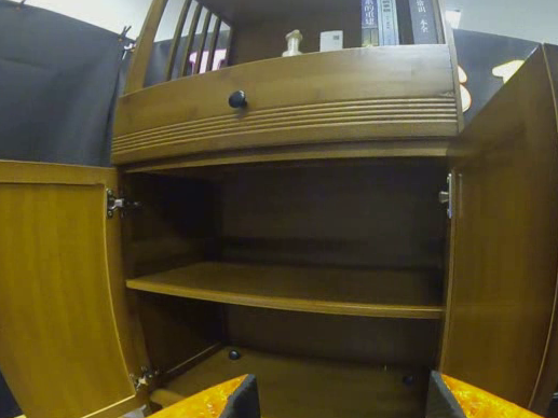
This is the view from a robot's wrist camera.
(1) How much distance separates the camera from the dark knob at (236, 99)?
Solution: Approximately 446 millimeters.
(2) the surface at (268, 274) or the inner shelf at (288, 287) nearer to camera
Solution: Should be the inner shelf at (288, 287).
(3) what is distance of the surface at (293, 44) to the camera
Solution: Depth: 660 millimeters.
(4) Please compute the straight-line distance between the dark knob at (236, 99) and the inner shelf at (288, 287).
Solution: They're about 317 millimeters apart.
